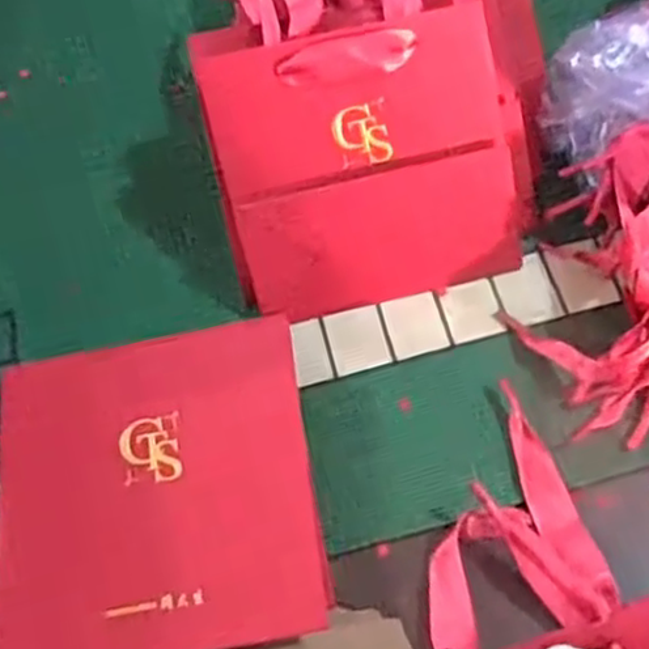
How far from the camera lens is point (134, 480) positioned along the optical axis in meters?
0.389

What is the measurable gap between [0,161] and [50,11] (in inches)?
4.68

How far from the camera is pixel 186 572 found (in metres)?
0.373

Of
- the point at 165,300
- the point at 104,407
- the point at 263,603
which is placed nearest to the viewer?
the point at 263,603

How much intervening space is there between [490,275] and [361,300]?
0.230 feet

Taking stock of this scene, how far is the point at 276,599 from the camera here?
14.45 inches

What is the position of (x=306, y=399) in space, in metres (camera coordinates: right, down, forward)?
(-0.008, 0.037, 0.420)

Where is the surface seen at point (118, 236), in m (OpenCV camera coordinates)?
(-0.118, -0.051, 0.484)

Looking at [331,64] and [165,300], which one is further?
[165,300]

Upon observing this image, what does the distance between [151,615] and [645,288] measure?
26.1 cm

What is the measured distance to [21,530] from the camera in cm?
38.3

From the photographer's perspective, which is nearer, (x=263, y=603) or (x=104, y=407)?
(x=263, y=603)

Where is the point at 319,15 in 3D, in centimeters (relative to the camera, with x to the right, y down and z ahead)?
(-0.2, -14.9, 39.3)

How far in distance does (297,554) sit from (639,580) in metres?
0.151

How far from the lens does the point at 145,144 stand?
0.505 m

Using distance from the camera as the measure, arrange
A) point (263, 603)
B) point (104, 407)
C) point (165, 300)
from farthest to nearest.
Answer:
point (165, 300) → point (104, 407) → point (263, 603)

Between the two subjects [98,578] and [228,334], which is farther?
[228,334]

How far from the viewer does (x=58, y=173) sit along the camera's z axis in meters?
0.498

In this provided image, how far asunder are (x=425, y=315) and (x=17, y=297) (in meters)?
0.223

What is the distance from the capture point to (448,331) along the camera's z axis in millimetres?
433

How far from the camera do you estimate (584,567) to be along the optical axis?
0.375m

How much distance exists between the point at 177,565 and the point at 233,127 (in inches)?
7.88

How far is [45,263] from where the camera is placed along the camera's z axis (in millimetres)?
475
